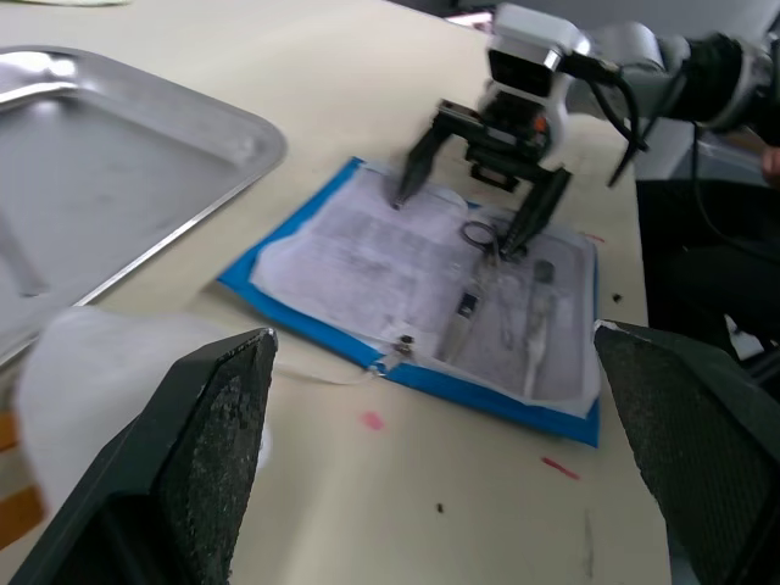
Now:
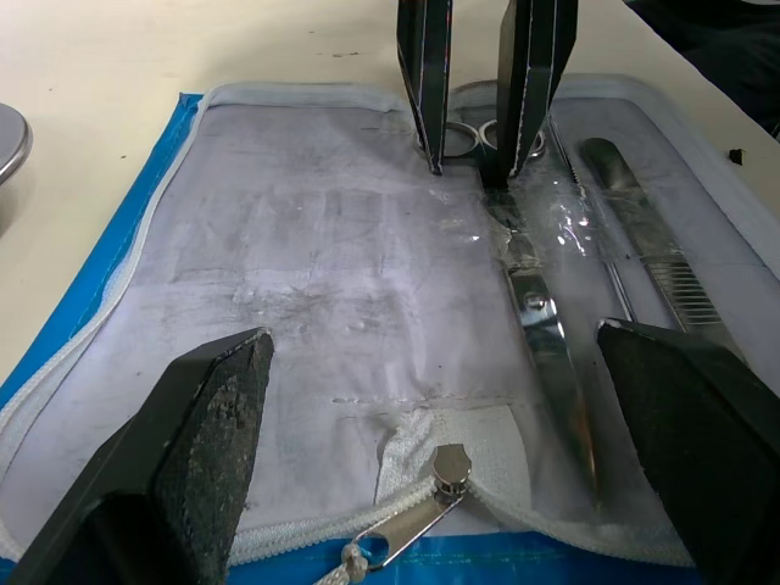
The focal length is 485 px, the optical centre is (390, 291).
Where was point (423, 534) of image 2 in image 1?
[388, 352]
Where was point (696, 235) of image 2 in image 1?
[559, 316]
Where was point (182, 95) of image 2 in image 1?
[353, 157]
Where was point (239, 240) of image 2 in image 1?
[360, 233]
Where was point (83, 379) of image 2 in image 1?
[284, 257]
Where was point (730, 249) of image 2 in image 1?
[570, 326]
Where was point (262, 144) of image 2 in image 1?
[386, 195]
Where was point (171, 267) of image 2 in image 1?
[327, 232]
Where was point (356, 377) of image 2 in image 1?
[386, 301]
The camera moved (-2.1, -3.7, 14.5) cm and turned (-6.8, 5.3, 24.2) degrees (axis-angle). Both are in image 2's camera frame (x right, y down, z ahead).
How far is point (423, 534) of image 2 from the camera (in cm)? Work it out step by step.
Same point in image 1: (388, 352)
Lens distortion: small
Corrected for the turn = (388, 352) rotated by (6.8, -5.3, -24.2) degrees = (358, 301)
Parallax in y = 301 - 534 = -233 px
Pixels from centre = 301 - 291 = 10 px
Depth = (focal length × move down - pixels from centre × move ahead) / parallax = (485 × (-3.7) - 10 × 14.5) / (-233) = (-1794.5 - 145) / (-233) = -1939.5 / (-233) = 8.3 cm
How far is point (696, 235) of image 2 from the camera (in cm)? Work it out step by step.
Same point in image 1: (559, 316)
Lens distortion: small
Corrected for the turn = (559, 316) rotated by (6.8, -5.3, -24.2) degrees = (496, 199)
Parallax in x = 496 - 696 = -200 px
Pixels from centre = 496 - 390 = 106 px
Depth = (focal length × move right - pixels from centre × move ahead) / parallax = (485 × (-2.1) - 106 × 14.5) / (-200) = (-1018.5 - 1537) / (-200) = -2555.5 / (-200) = 12.8 cm
